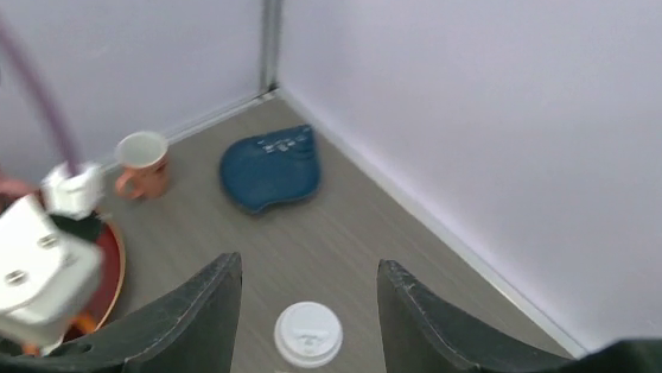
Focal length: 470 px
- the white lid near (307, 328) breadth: 9 centimeters
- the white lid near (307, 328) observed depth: 61 centimeters
